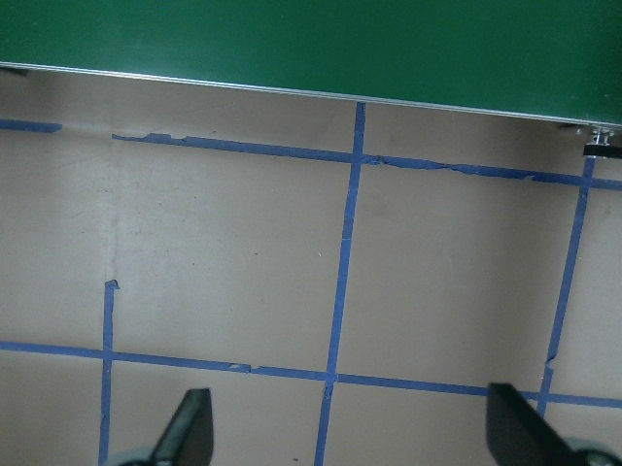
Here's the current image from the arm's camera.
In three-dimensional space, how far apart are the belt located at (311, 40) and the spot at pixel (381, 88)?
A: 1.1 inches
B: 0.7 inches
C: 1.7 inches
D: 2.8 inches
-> D
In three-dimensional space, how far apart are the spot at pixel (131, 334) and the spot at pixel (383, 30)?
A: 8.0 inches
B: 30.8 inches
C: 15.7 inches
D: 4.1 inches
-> C
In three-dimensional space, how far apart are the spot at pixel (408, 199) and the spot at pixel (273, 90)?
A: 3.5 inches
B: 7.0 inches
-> B
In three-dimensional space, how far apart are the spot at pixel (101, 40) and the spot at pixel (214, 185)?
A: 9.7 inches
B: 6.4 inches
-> B
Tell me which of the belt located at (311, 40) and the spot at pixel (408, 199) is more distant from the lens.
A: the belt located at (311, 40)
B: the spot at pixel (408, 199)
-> B
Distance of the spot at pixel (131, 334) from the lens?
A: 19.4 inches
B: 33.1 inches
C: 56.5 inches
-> A
